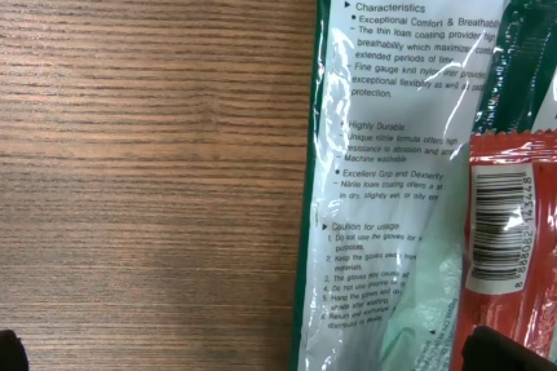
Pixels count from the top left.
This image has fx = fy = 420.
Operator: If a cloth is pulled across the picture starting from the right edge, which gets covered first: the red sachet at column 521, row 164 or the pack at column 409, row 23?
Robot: the red sachet
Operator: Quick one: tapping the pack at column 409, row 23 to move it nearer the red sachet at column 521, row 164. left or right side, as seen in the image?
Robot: left
